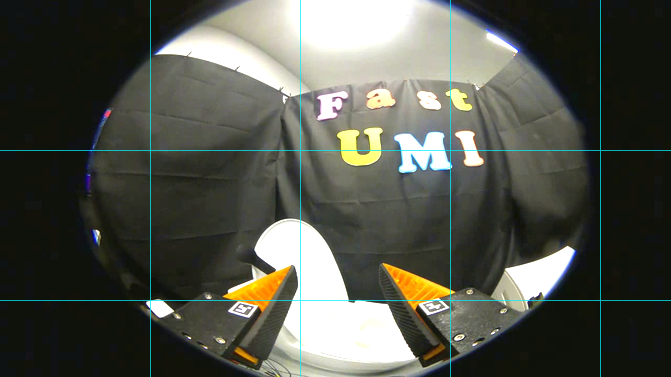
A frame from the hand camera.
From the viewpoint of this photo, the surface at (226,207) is 84.0cm away.
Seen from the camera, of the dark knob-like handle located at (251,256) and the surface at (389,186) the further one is the surface at (389,186).
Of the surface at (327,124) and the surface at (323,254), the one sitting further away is the surface at (327,124).
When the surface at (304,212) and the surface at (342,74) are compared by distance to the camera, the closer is the surface at (304,212).
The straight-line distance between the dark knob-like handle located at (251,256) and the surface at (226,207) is 74.7cm.
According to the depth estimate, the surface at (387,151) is 101.8cm from the camera.
